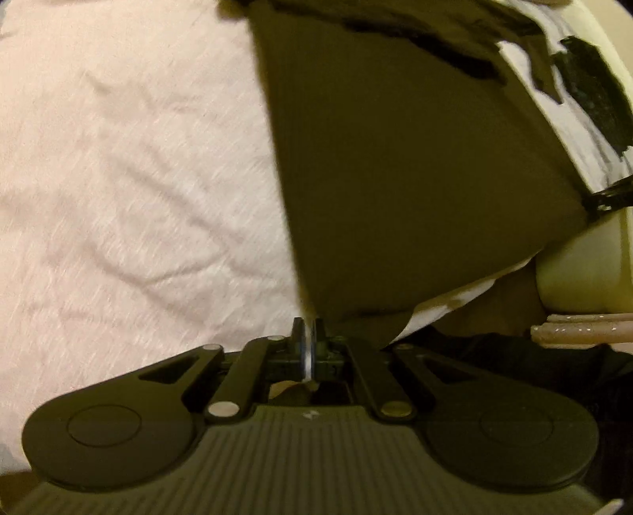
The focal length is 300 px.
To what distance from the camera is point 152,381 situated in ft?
0.210

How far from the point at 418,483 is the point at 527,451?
0.081 ft

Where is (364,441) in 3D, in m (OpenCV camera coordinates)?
(0.010, 0.037, 0.051)

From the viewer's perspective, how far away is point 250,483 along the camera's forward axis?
40 millimetres

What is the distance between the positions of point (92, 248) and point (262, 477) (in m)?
0.178

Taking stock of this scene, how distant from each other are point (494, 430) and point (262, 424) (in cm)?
5.1

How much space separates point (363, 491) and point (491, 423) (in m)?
0.033

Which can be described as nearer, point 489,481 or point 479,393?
point 489,481

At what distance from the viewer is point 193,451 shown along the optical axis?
0.045 m

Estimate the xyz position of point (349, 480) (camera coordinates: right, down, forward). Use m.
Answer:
(0.006, 0.039, 0.041)

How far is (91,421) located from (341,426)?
0.057m

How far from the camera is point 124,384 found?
60mm

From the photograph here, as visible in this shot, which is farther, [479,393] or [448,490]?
[479,393]

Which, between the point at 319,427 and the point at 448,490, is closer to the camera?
the point at 448,490

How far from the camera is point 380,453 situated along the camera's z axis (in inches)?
1.86

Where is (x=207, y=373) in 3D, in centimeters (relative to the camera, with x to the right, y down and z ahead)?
(-3.1, 3.2, 7.6)

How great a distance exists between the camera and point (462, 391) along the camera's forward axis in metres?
0.062

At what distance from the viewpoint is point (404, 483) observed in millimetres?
39

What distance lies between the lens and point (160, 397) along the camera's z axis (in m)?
0.059

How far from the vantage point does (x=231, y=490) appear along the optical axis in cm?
3.8
